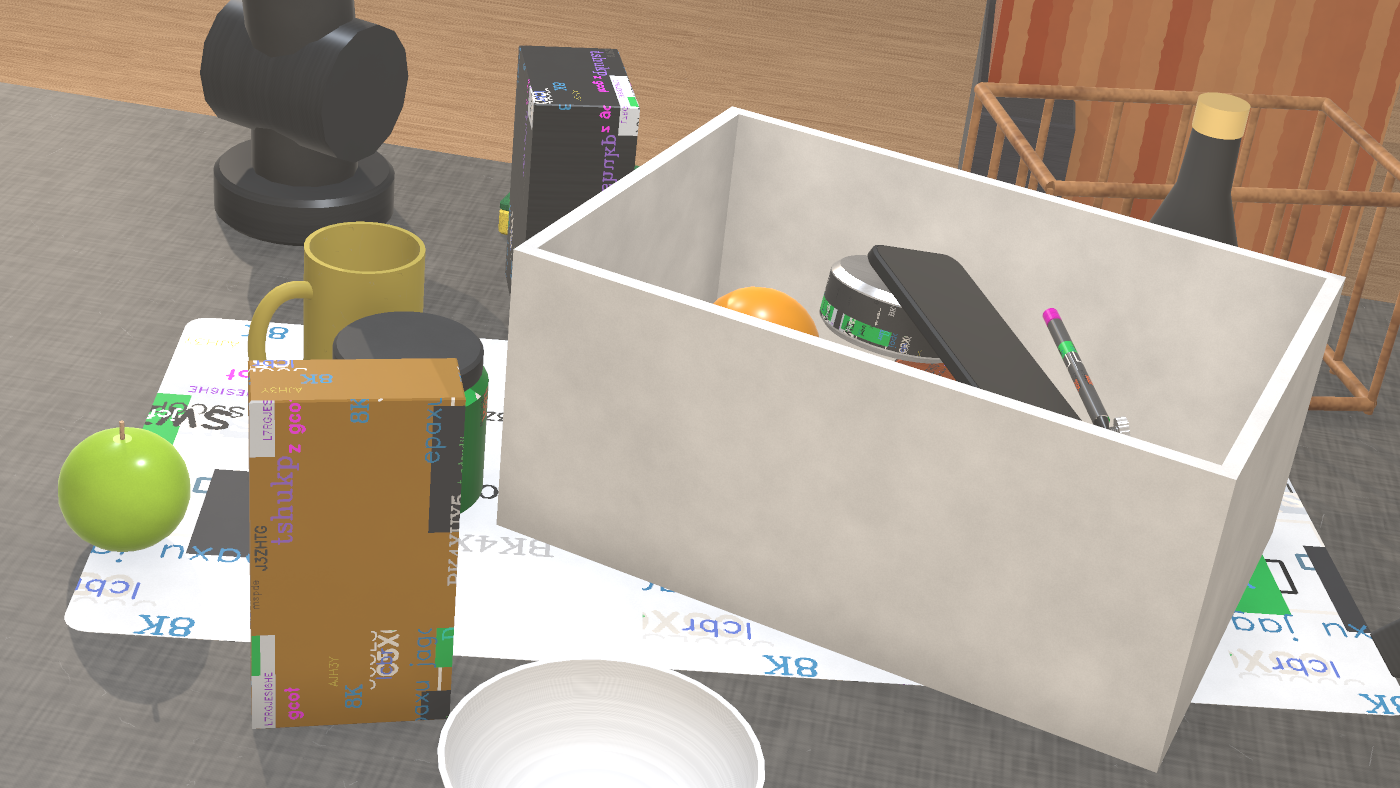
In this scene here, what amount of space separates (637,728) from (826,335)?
0.39 meters

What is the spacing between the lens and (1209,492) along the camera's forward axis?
3.007ft

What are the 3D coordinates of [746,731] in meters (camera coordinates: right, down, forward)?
(0.021, 0.155, 0.924)

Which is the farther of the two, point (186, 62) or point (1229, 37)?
point (186, 62)

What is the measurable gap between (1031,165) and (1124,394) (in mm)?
159

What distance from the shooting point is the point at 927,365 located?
3.724 feet

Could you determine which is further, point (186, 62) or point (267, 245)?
point (186, 62)

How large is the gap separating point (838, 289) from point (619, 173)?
208 millimetres

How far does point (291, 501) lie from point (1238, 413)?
1.858 feet

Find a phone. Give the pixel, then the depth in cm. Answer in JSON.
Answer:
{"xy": [964, 326], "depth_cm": 107.3}

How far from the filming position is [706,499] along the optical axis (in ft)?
3.44

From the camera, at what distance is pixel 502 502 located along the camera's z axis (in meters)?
1.11

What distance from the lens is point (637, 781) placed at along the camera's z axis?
37.01 inches

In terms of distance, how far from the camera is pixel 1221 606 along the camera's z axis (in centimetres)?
103.7

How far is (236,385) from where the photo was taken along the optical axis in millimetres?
1226

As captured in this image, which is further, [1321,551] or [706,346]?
[1321,551]

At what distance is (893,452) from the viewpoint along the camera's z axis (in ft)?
3.23

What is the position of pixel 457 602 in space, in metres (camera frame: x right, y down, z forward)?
(-0.127, 0.109, 1.055)

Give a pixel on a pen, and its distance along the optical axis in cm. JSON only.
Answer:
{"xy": [1076, 369], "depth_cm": 107.7}
